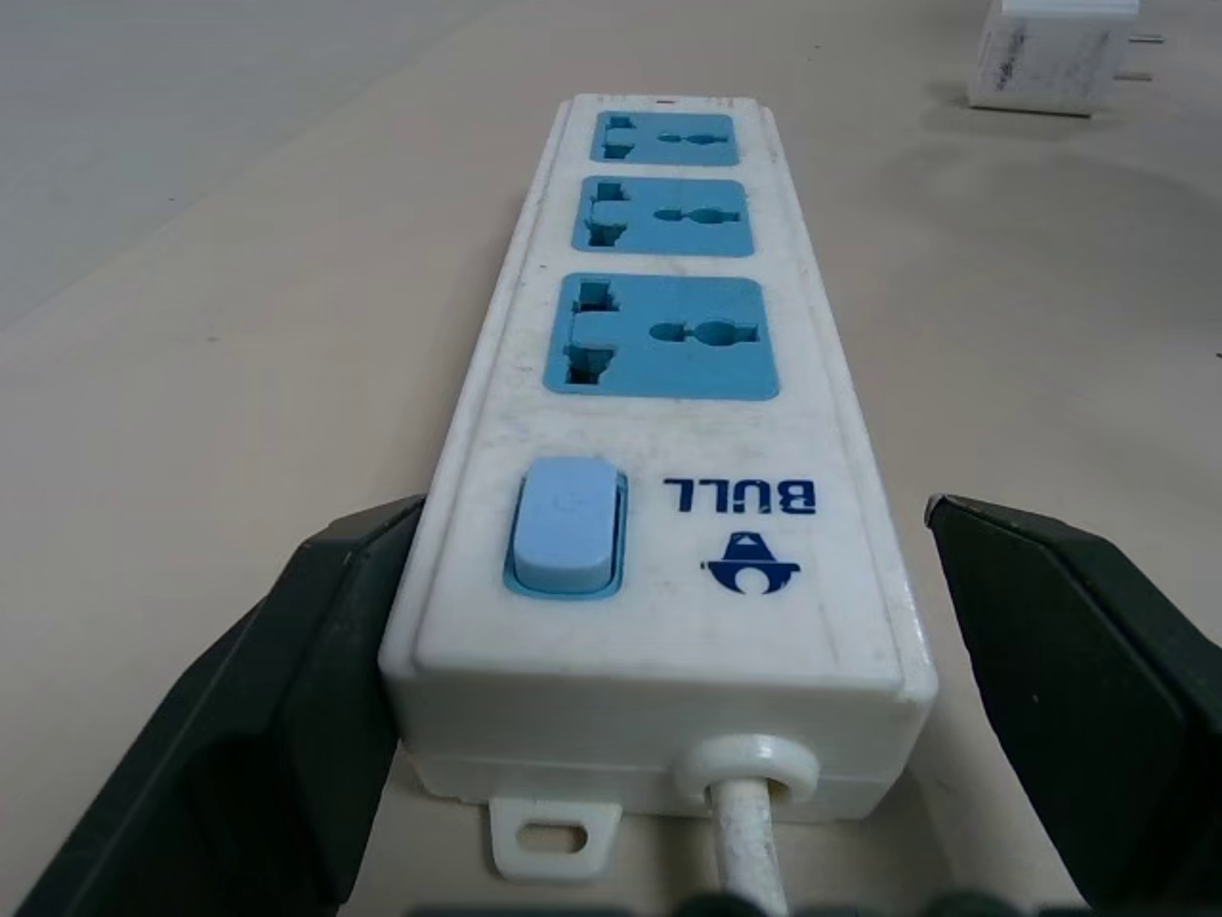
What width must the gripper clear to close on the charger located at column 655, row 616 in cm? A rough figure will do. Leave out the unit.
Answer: 6
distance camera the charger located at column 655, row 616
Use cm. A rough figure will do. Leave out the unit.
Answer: 8
